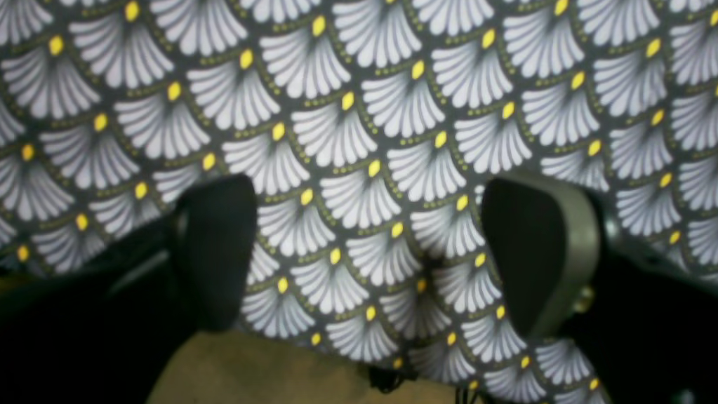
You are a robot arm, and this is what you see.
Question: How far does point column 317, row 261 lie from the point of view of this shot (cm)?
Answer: About 15.8 centimeters.

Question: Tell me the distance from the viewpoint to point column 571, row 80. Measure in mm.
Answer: About 142 millimeters.

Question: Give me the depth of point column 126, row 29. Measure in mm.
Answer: About 138 millimeters.

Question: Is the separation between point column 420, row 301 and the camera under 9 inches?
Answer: Yes.

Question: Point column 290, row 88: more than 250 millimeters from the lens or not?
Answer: No.

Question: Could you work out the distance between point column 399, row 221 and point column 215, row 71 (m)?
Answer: About 0.088 meters.

